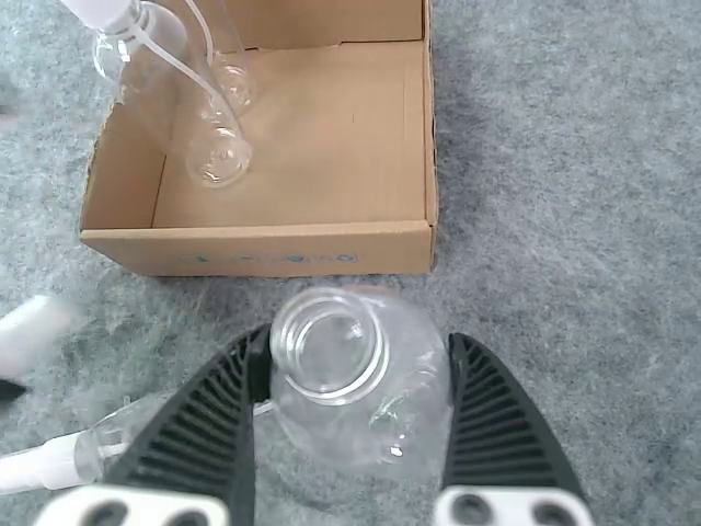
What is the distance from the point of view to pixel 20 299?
0.35 m

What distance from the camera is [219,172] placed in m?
0.35

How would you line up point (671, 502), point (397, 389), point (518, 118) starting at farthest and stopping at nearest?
point (518, 118), point (671, 502), point (397, 389)

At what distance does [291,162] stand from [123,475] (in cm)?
29.7

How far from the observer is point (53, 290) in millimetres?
351

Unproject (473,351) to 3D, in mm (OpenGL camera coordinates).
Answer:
(30, -23, -132)

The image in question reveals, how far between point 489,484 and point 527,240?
9.84 inches

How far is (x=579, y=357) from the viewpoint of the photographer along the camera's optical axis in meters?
0.29

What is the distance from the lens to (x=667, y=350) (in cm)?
28.3

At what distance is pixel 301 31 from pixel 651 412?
13.38 inches

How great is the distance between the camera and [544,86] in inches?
14.13

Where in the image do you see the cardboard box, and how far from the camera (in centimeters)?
[330,132], 36.7 centimeters

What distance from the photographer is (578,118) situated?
34.5 cm

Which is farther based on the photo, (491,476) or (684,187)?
(684,187)

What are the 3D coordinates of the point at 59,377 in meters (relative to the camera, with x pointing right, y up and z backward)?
(-0.195, -0.073, -0.321)

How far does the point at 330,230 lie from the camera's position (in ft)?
0.84

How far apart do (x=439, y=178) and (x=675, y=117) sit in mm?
166

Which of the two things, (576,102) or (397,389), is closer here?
(397,389)
